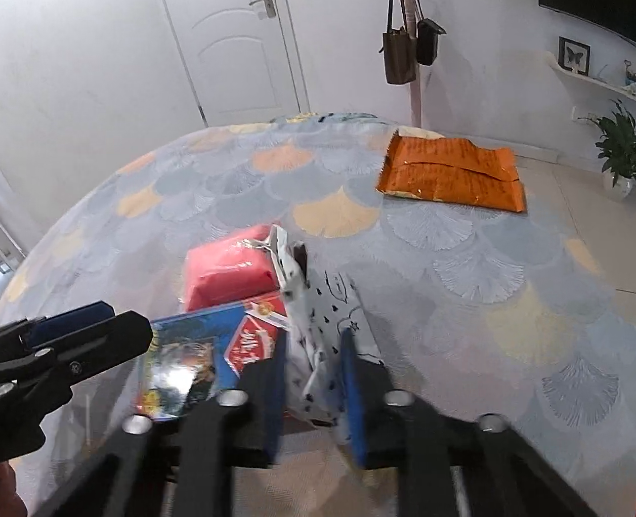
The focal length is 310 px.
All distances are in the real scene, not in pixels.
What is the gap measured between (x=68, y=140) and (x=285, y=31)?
130.2 cm

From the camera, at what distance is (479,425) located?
0.206 ft

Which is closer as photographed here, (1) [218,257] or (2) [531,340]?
(2) [531,340]

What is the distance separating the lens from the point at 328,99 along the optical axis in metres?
1.66

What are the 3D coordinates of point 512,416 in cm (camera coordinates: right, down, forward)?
(9.0, 7.2, 10.9)

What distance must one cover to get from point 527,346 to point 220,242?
7.09 inches

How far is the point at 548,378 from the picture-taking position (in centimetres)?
11.5

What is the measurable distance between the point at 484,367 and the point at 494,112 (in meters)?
1.70

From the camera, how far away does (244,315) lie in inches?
5.69

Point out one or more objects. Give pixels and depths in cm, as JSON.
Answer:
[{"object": "pink bag", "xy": [230, 274], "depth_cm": 16.1}, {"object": "rug", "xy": [467, 290], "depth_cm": 15.7}, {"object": "spotted bag", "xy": [316, 320], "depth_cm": 11.4}]

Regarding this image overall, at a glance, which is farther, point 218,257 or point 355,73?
point 355,73

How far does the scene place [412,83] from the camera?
1.21 m

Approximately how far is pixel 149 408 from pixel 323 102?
1.85 m

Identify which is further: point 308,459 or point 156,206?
point 156,206

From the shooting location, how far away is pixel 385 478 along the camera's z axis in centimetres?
10.4

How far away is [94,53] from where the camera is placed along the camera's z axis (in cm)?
108.6

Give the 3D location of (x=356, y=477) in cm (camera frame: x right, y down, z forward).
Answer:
(1.7, 9.1, 10.6)

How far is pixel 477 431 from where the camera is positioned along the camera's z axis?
0.06 metres
